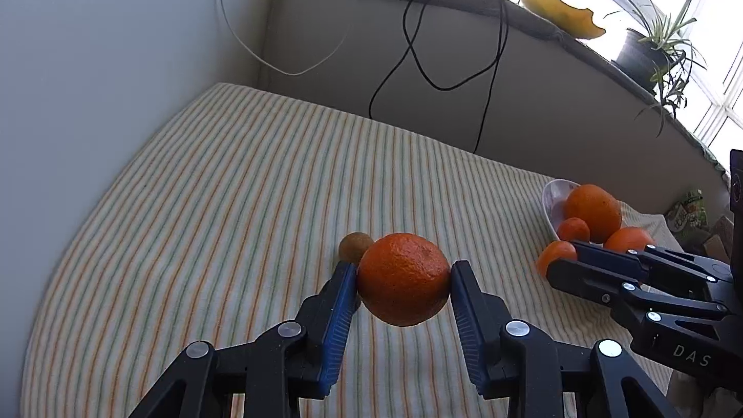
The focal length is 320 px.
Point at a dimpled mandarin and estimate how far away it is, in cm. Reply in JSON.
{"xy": [403, 279], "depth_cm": 10.9}
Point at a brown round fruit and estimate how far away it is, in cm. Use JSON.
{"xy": [354, 245], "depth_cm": 20.1}
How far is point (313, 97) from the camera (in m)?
0.52
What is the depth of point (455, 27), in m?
0.45
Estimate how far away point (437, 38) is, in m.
0.46
